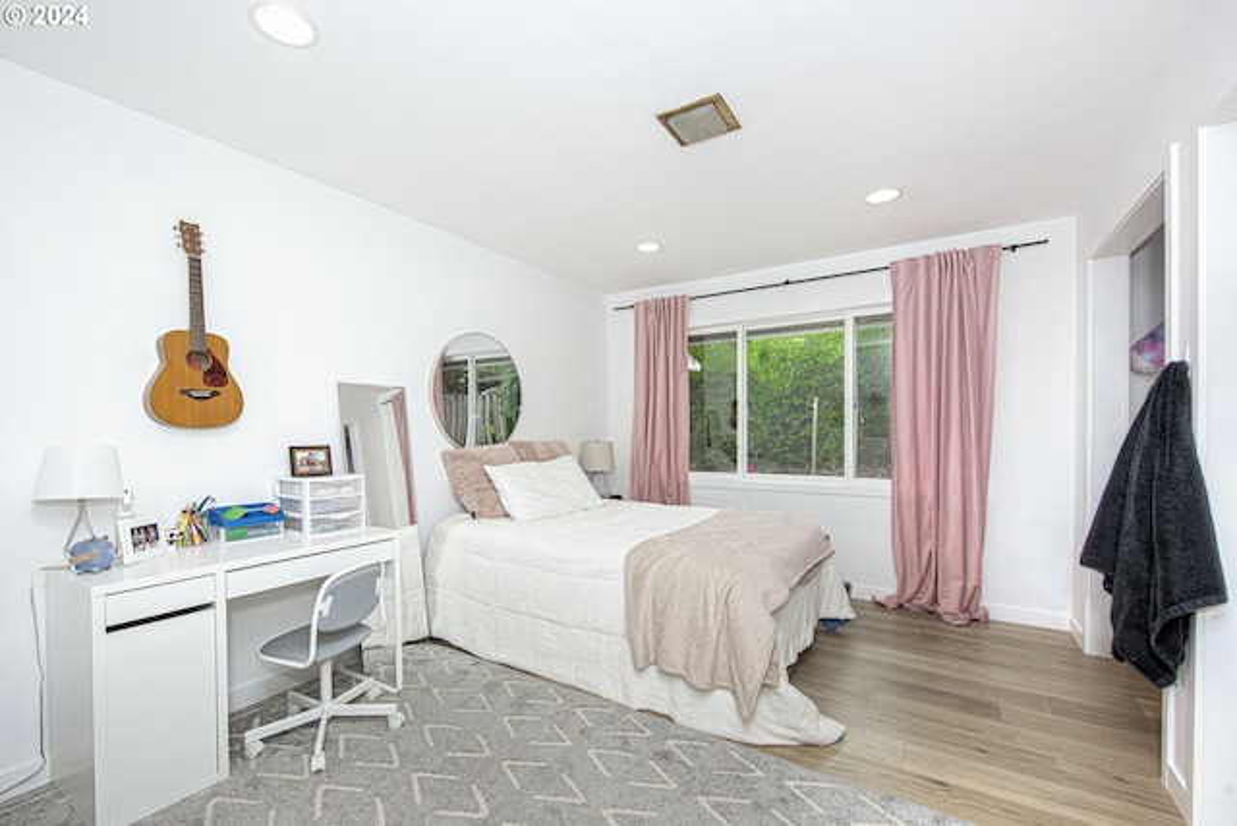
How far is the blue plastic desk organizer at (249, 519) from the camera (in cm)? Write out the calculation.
Edges: (206, 525), (284, 518)
True size ≈ 33.5 cm
Size in pixels = √((284 - 206)² + (525 - 518)²) = 78 px
Focal length ≈ 540 px
Distance = focal length · true size / size in pixels = 540 · 33.5 / 78 = 231.9 cm
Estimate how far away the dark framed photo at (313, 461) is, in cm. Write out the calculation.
Edges: (288, 461), (332, 461)
True size ≈ 21.4 cm
Size in pixels = 332 - 288 = 44 px
Distance = focal length · true size / size in pixels = 540 · 21.4 / 44 = 262.6 cm
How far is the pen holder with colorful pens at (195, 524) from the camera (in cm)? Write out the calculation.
Edges: (205, 496), (196, 546)
True size ≈ 20.9 cm
Size in pixels = √((205 - 196)² + (546 - 496)²) = 51 px
Distance = focal length · true size / size in pixels = 540 · 20.9 / 51 = 221.3 cm
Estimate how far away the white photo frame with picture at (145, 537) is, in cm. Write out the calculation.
Edges: (116, 540), (167, 540)
True size ≈ 18.4 cm
Size in pixels = 167 - 116 = 51 px
Distance = focal length · true size / size in pixels = 540 · 18.4 / 51 = 194.8 cm
